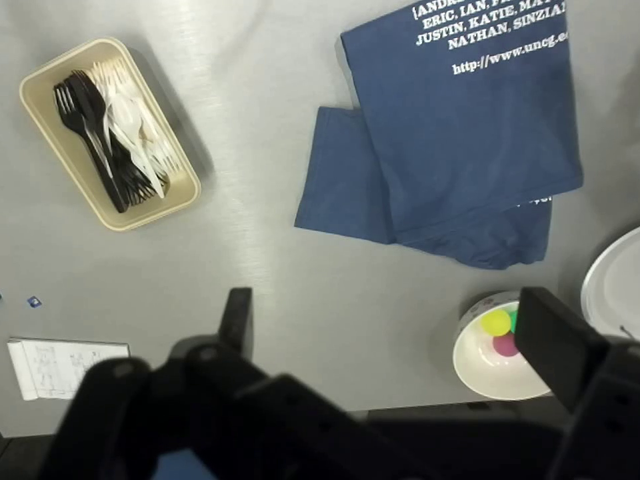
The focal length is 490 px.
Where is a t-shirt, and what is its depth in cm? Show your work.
Position in the image: (465, 134)
Endpoints: (353, 98), (578, 146)
Apparent span = √((578 - 353)² + (146 - 98)²) = 230 px
True span ≈ 28.5 cm
Distance = focal length × true span / apparent span = 490 × 28.5 / 230 = 60.7 cm
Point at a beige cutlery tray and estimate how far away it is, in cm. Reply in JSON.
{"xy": [59, 150], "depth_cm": 61.9}
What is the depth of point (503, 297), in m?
0.681
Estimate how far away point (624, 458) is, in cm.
7.5
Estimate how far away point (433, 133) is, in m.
0.606
